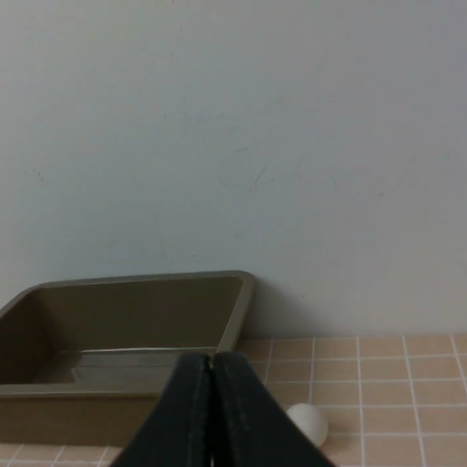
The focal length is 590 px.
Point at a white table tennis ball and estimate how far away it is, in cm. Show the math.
Pixel: (305, 414)
Endpoints: (296, 404), (326, 439)
Apparent size = √((326 − 296)² + (439 − 404)²) = 46 px
Actual size ≈ 3.8 cm
Depth = focal length × actual size ÷ apparent size = 590 × 3.8 ÷ 46 = 48.7 cm
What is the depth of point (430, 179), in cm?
58.1
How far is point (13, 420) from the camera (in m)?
0.581
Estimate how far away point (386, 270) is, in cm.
63.6
